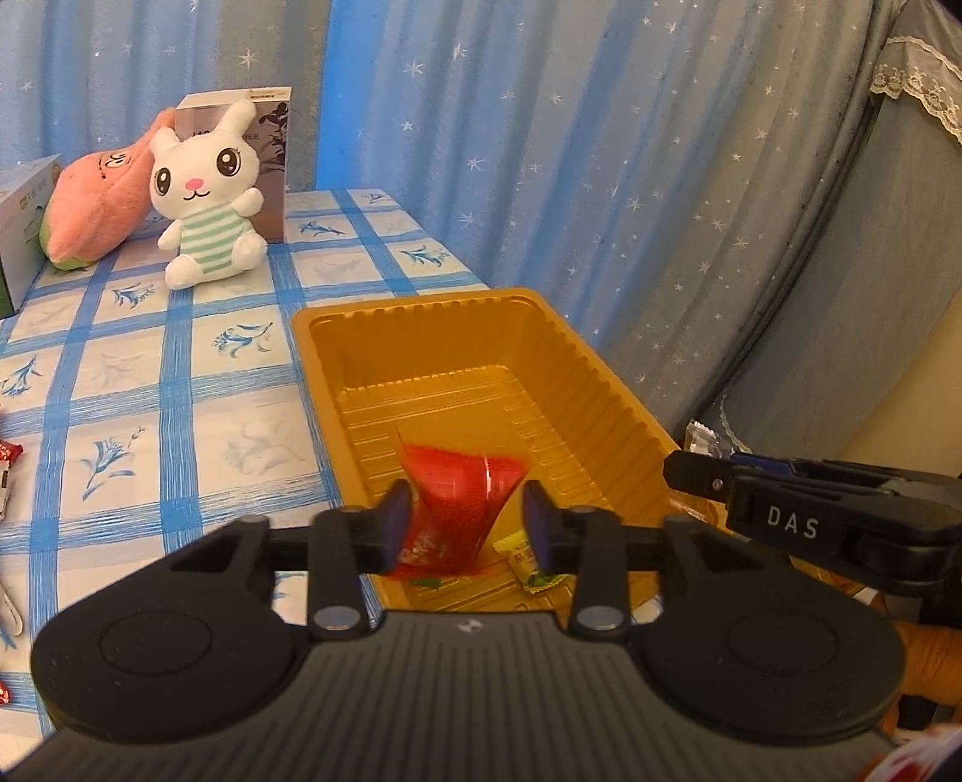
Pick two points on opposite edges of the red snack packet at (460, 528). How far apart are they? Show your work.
True size ≈ 4.2 cm
Opposite edges: (459, 574), (464, 453)
Size in the image = √((464 - 459)² + (574 - 453)²) = 121 px
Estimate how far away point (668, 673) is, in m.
0.05
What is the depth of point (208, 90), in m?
0.49
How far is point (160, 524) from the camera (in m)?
0.23
